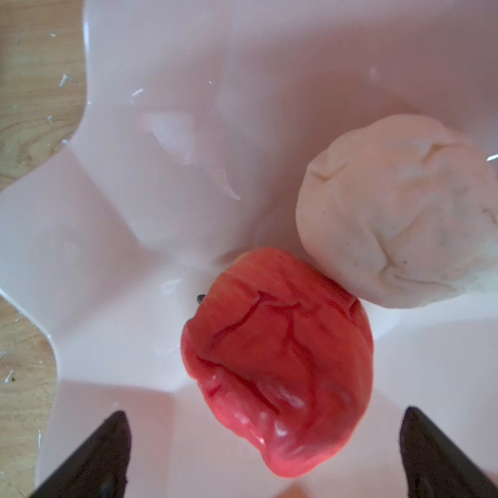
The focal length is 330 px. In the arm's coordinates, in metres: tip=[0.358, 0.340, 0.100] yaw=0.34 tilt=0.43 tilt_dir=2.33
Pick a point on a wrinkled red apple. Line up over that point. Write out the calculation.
Wrinkled red apple: pixel (277, 359)
Spot straight below the gripper: (269, 402)
Gap right in the image ≈ 0.002 m
Gap up in the image ≈ 0.011 m
Image right, in the arm's axes = (cos(yaw), sin(yaw)) = (cos(0.34), sin(0.34)) = (0.943, 0.333)
Image up, in the arm's axes = (-sin(yaw), cos(yaw)) = (-0.333, 0.943)
Move = gap right × image right + gap up × image up = 0.002 × (0.943, 0.333) + 0.011 × (-0.333, 0.943) = (-0.002, 0.011) m
Goal = tip + move = (0.358, 0.340) + (-0.002, 0.011) = (0.356, 0.351) m
Distance to move = √((-0.002)² + 0.011²) = 0.011 m
Lined up already (within 0.02 m)? 0.011 < 0.02, so yes
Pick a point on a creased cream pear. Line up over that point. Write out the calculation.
Creased cream pear: pixel (410, 216)
Spot straight below the gripper: (269, 402)
Gap right in the image ≈ 0.043 m
Gap up in the image ≈ 0.055 m
Image right, in the arm's axes = (cos(yaw), sin(yaw)) = (cos(0.34), sin(0.34)) = (0.943, 0.333)
Image up, in the arm's axes = (-sin(yaw), cos(yaw)) = (-0.333, 0.943)
Move = gap right × image right + gap up × image up = 0.043 × (0.943, 0.333) + 0.055 × (-0.333, 0.943) = (0.022, 0.066) m
Goal = tip + move = (0.358, 0.340) + (0.022, 0.066) = (0.380, 0.406) m
Distance to move = √(0.022² + 0.066²) = 0.070 m
Lined up already (within 0.02 m)? 0.070 ≥ 0.02, so no
